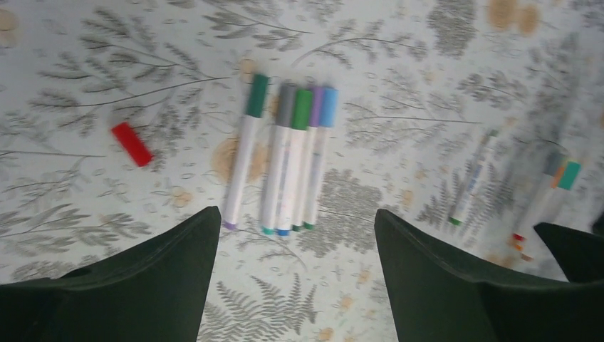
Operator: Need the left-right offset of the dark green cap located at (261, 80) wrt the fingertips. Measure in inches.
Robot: Close to 1.1 in to the left.
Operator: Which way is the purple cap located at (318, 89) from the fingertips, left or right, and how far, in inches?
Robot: About 0.5 in to the right.
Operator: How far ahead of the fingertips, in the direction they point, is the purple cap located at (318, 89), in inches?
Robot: 4.8 in or so.
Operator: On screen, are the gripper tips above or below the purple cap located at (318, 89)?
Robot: The gripper tips appear below the purple cap located at (318, 89) in the image.
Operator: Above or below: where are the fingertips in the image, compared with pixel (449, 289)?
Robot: In the image, the fingertips are above pixel (449, 289).
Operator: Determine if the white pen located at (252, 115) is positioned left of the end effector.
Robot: Yes.
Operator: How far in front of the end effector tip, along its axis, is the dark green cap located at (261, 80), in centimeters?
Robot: Something like 11.4 cm.
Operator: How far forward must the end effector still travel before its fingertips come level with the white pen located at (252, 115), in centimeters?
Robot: About 9.7 cm along the axis.
